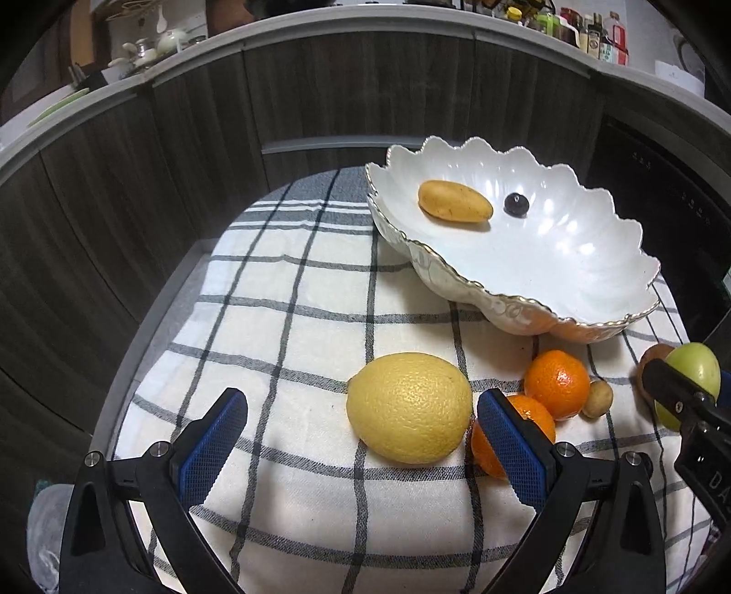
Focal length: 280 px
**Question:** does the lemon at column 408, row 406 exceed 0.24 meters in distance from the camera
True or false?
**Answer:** False

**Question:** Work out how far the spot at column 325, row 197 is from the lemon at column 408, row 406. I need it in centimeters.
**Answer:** 28.5 centimeters

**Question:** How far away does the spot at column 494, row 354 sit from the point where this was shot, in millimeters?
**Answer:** 178 millimeters

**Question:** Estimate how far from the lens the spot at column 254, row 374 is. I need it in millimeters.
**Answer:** 173 millimeters

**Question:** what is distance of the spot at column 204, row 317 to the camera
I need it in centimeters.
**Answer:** 20.7 centimeters

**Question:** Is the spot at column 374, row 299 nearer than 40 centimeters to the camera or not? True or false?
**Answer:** True

